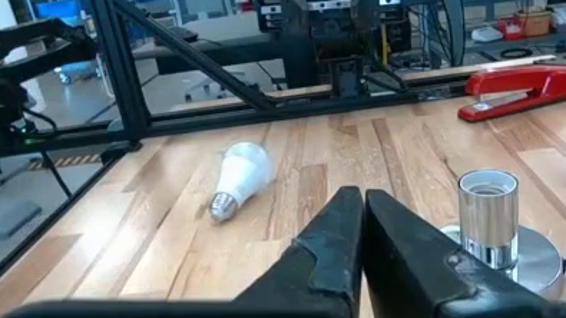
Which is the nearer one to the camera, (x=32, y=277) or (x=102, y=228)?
(x=32, y=277)

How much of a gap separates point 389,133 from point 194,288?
34.4cm

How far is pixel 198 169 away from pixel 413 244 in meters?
0.556

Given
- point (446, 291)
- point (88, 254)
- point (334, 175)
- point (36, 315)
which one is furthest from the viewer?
point (334, 175)

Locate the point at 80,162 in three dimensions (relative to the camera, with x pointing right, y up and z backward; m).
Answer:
(-0.314, -0.004, -0.750)

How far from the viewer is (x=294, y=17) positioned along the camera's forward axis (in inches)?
22.63

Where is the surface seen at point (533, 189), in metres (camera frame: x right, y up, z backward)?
(0.235, -0.029, -0.419)

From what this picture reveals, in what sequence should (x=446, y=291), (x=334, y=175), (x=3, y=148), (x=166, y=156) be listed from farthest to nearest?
(x=3, y=148) > (x=166, y=156) > (x=334, y=175) > (x=446, y=291)

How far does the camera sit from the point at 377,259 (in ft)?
0.282

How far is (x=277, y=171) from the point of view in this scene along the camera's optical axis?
56.8cm

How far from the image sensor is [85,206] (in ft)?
1.857

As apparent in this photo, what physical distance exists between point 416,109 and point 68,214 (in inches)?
19.17

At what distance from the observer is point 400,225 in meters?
0.083

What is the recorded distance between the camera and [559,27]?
267.5cm

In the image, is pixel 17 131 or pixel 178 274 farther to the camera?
pixel 17 131

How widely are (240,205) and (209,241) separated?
63 millimetres

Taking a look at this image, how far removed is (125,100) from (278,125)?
9.72 inches

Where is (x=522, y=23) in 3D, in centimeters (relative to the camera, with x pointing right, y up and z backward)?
(152.7, 86.1, -278.9)

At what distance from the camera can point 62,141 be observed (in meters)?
0.798

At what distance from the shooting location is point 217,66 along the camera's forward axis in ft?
2.434

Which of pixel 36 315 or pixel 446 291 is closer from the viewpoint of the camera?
pixel 36 315

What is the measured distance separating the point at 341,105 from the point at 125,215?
1.231 feet

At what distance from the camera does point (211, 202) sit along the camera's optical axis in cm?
49.0
